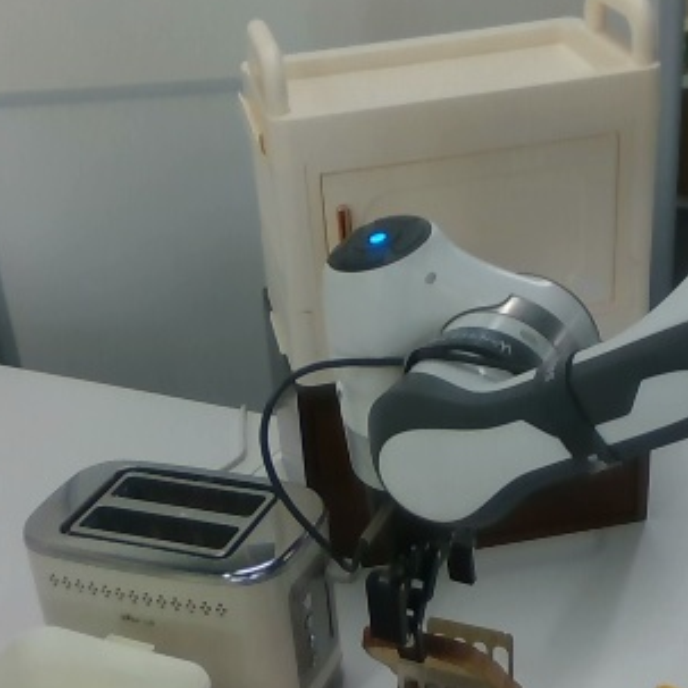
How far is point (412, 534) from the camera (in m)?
0.989
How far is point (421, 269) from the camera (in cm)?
84.7
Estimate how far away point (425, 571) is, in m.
1.024
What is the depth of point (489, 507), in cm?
80.3
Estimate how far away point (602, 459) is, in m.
0.752
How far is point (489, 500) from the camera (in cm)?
79.8
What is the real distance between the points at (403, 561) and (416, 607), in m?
0.041
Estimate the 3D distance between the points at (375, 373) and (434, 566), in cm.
19.0
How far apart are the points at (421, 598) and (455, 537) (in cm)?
5.4
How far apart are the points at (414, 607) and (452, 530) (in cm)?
7.1
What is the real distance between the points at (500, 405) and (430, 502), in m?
0.080
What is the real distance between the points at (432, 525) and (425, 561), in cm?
4.7
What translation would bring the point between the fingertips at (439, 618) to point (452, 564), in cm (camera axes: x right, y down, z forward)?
1.2, -4.3, 1.7
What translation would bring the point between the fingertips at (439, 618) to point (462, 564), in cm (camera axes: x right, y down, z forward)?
1.9, -4.3, 1.2
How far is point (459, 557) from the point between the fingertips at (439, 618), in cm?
5.2
